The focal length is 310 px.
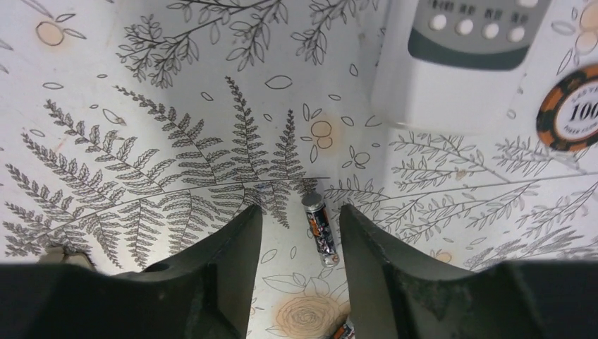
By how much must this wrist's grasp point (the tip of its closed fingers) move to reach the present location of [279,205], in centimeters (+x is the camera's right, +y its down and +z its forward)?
(-1.0, -0.2, 0.1)

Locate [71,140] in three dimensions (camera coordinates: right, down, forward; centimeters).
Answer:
(-9.7, -1.4, 12.7)

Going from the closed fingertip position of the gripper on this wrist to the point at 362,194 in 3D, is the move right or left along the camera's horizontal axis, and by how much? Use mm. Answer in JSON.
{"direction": "right", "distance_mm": 31}

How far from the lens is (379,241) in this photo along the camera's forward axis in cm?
9.3

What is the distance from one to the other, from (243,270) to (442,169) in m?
0.104

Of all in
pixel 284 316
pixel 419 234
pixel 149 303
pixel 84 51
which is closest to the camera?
pixel 149 303

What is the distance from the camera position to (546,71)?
0.129 m

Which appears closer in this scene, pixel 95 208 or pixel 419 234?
pixel 95 208

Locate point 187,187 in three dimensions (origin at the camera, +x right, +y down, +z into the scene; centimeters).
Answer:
(-5.3, 0.7, 14.2)

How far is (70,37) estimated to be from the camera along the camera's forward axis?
0.109 m

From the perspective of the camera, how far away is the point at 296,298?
0.183 meters

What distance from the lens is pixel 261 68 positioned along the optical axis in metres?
0.120

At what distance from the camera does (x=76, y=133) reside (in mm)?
126

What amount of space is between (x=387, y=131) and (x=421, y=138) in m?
0.017

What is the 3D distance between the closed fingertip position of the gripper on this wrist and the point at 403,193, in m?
0.052

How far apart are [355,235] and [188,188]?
0.081 meters

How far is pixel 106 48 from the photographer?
0.112 metres

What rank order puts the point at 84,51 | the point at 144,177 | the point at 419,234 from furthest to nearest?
1. the point at 419,234
2. the point at 144,177
3. the point at 84,51

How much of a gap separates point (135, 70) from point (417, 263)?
4.67 inches

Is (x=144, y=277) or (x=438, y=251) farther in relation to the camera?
(x=438, y=251)

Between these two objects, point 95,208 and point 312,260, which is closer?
point 95,208

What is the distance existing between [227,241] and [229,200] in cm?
5.3

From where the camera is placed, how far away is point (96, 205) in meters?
0.143

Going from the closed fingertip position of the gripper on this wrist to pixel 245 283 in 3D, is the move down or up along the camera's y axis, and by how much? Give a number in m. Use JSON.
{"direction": "down", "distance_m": 0.022}

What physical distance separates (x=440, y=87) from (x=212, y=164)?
0.324ft

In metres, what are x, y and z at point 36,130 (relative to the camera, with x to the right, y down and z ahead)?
(-0.109, -0.018, 0.124)

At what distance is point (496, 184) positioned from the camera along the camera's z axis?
155 millimetres
